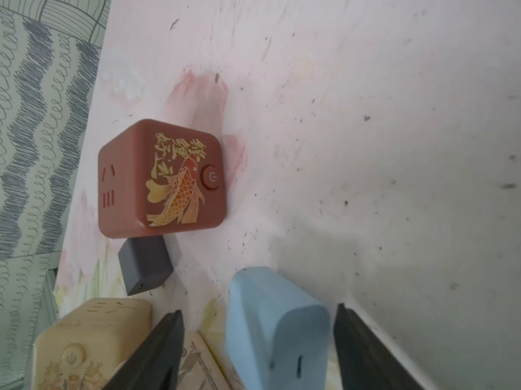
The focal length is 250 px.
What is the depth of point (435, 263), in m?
0.090
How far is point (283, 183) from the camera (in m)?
0.134
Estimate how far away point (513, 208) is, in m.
0.078
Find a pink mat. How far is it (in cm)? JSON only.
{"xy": [403, 118], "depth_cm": 9.9}
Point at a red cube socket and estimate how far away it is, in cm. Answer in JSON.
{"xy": [161, 176], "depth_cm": 12.9}
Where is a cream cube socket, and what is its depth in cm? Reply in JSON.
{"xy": [92, 341], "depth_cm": 16.3}
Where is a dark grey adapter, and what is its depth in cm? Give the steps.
Pixel: (144, 269)
Opposite edges: (121, 269), (169, 257)
Span in pixels = √((169 - 121)² + (269 - 257)²) = 49 px
Physical span ≈ 3.7 cm
Depth = focal length × physical span / span in pixels = 250 × 3.7 / 49 = 18.9 cm
